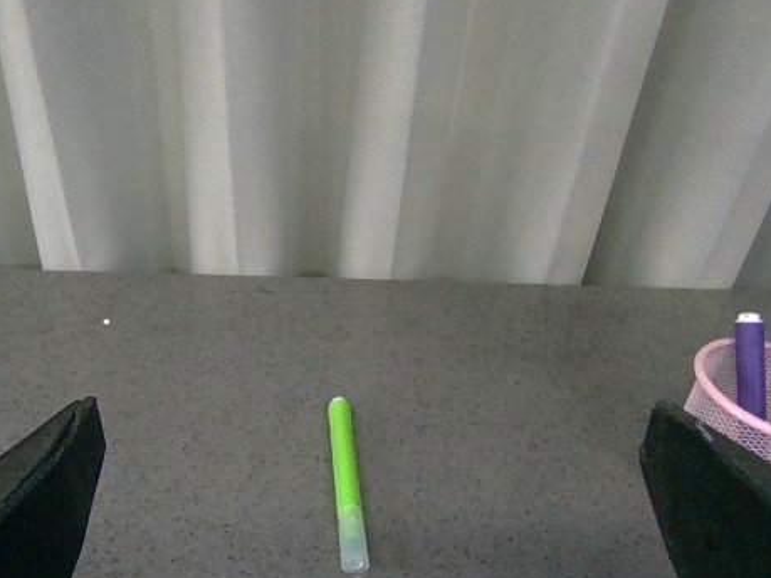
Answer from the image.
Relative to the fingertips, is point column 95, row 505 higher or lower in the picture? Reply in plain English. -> Point column 95, row 505 is lower in the picture.
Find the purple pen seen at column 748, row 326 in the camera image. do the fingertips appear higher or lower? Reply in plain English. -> The fingertips are lower in the camera image.
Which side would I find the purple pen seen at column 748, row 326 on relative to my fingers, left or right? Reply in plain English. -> Relative to my fingers, the purple pen seen at column 748, row 326 is on my right.
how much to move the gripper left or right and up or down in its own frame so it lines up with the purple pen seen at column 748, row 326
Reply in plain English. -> The in-plane displacement from the gripper axis to the purple pen seen at column 748, row 326 amounts to 26.4 centimeters to the right and 15.6 centimeters down.
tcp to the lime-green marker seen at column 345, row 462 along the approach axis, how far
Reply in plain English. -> The gripper's remaining advance to be level with the lime-green marker seen at column 345, row 462 is 24.3 centimeters.
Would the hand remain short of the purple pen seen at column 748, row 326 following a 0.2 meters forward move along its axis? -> yes
